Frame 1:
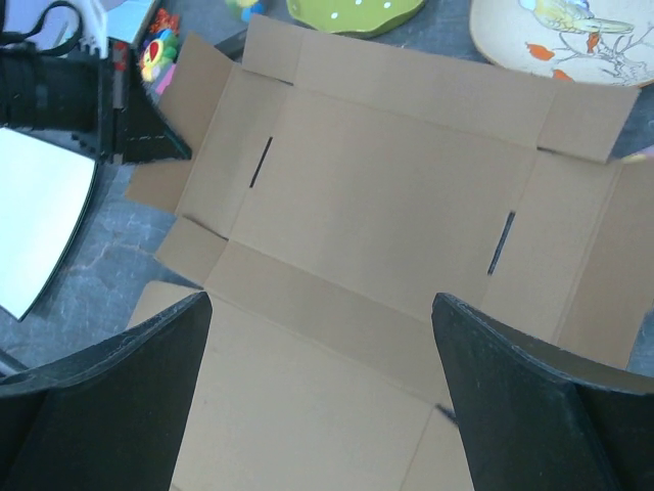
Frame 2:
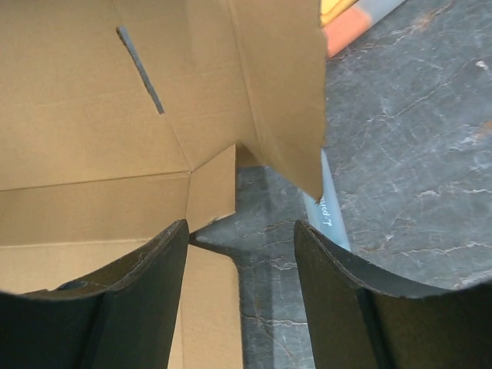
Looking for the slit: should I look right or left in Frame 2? left
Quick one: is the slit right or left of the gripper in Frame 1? right
